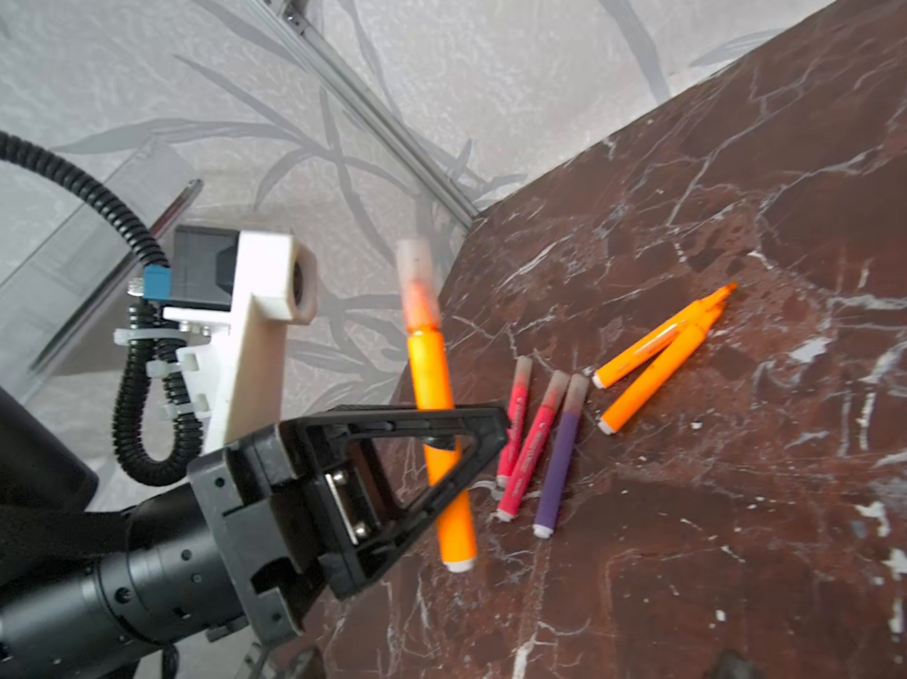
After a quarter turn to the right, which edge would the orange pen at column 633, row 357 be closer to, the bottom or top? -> Bottom
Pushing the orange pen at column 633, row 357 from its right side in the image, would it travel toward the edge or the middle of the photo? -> The middle
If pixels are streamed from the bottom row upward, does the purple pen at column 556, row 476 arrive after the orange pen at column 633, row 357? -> No
